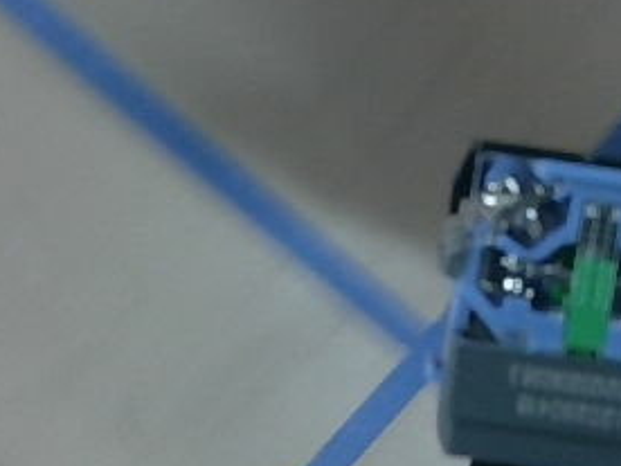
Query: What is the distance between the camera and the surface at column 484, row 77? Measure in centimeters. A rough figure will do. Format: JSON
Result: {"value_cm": 28}
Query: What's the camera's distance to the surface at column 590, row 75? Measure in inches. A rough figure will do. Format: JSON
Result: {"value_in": 11}
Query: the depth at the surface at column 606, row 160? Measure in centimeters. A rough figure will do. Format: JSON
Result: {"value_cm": 14}
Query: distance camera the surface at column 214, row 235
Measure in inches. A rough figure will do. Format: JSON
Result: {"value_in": 12}
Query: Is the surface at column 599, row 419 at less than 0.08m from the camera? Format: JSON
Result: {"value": false}
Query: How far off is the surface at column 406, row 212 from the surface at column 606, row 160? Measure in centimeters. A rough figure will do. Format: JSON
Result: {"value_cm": 16}
